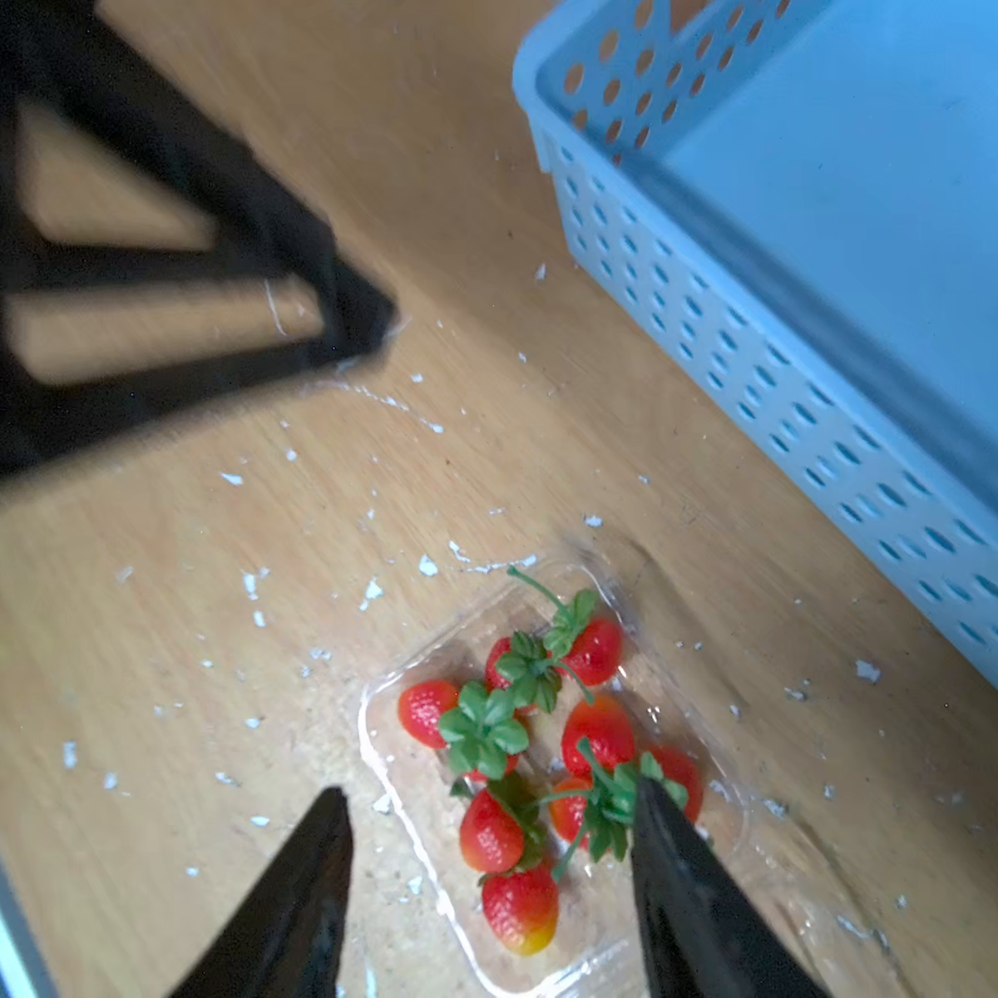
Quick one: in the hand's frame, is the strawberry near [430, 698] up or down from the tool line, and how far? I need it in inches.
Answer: down 2.5 in
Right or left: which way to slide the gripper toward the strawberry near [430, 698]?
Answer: left
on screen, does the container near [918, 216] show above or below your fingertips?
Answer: above
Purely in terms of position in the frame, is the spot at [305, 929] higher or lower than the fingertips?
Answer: lower
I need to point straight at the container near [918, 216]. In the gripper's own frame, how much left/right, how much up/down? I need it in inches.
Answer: right 6.7 in / up 3.2 in
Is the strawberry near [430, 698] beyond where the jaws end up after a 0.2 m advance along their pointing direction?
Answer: no
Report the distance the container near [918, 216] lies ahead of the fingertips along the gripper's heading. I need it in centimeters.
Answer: 17.5 cm
